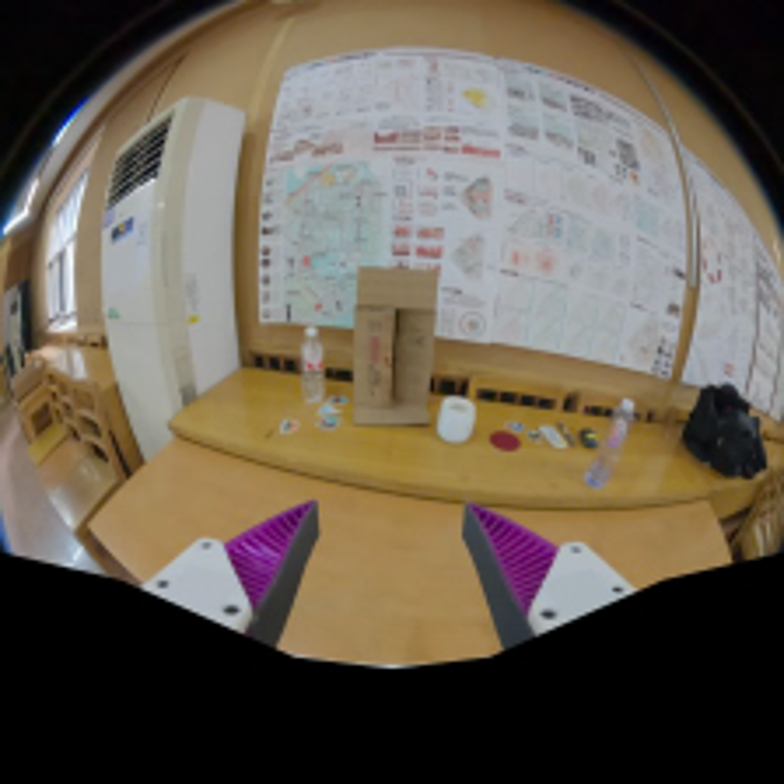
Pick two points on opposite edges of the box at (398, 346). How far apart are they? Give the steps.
True span: about 21.6 cm
Edge pixels: (353, 344), (430, 348)
Apparent span = sqrt((430 - 353)^2 + (348 - 344)^2) = 77 px
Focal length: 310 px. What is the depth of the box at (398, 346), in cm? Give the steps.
Distance = focal length * true span / apparent span = 310 * 21.6 / 77 = 87.0 cm
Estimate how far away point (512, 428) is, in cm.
85.7
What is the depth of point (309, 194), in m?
0.857
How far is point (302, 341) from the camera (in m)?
1.110
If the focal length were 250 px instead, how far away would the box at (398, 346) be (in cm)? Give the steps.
Distance = focal length * true span / apparent span = 250 * 21.6 / 77 = 70.1 cm
